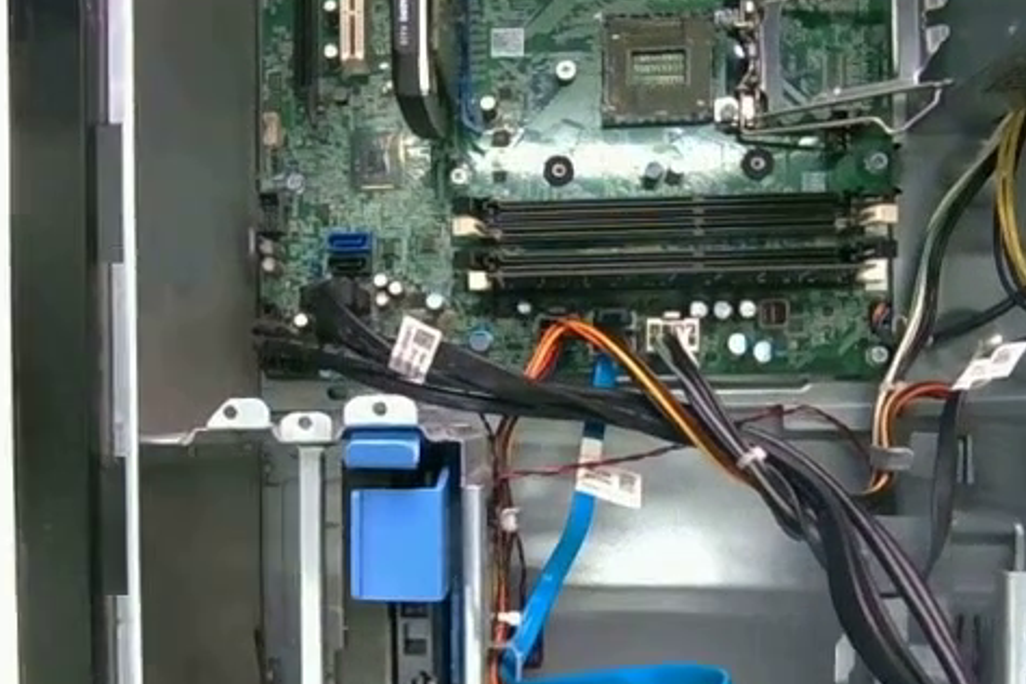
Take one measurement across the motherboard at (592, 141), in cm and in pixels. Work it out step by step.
True size ≈ 24.7 cm
Edge pixels: (260, 141), (899, 141)
Apparent size = 899 - 260 = 639 px
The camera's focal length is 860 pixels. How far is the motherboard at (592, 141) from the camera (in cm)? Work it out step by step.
Distance = focal length · true size / apparent size = 860 · 24.7 / 639 = 33.2 cm
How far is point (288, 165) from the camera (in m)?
0.35
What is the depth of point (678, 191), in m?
0.33
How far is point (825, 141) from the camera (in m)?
0.33
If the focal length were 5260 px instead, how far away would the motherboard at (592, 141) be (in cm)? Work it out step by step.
Distance = focal length · true size / apparent size = 5260 · 24.7 / 639 = 203.3 cm
